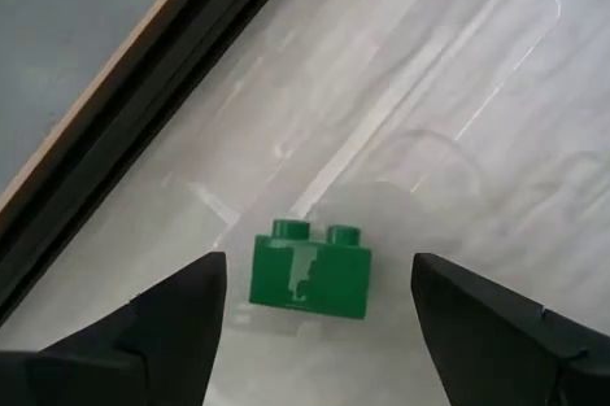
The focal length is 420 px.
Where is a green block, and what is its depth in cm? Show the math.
Location: (309, 273)
Edge pixels: (254, 261), (369, 274)
Size in the image = √((369 − 254)² + (274 − 261)²) = 116 px
Real size ≈ 3.3 cm
Depth = focal length × real size ÷ size in the image = 420 × 3.3 ÷ 116 = 11.9 cm
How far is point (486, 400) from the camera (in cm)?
7.3
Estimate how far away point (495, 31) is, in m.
0.145
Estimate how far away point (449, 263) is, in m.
0.096
